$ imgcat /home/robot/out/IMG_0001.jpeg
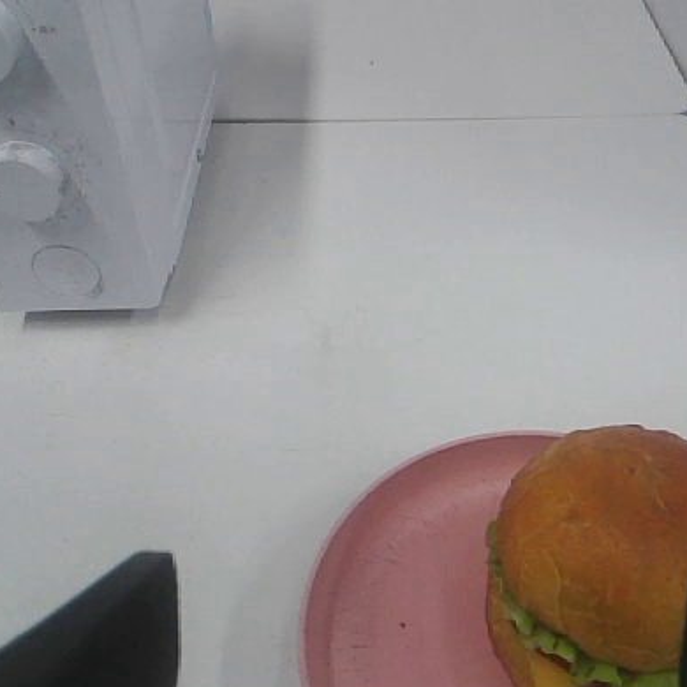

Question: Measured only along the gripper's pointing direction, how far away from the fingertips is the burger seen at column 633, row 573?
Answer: 156 mm

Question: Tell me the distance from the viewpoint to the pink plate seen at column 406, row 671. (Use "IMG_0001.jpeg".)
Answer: 368 mm

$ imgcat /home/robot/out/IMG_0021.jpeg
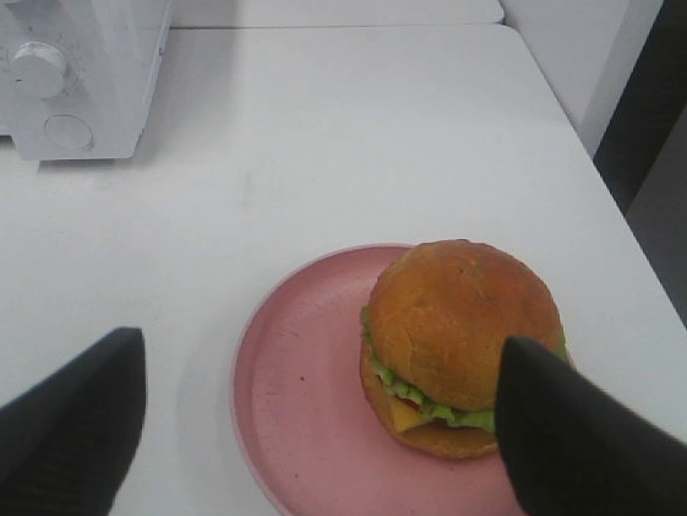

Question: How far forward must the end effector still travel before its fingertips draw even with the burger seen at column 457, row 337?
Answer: 158 mm

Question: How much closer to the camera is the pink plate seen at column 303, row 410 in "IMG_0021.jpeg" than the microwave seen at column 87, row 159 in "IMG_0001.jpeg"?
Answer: 71 mm

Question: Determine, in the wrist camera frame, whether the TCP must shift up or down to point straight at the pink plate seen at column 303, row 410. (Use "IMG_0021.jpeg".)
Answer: down

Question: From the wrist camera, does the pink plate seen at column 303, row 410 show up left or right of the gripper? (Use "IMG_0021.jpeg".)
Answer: left

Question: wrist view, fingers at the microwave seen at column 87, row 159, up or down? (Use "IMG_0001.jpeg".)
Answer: up

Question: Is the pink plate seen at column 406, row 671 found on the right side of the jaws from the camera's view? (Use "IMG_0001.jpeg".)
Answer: no

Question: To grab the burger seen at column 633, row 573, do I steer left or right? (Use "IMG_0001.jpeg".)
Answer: right

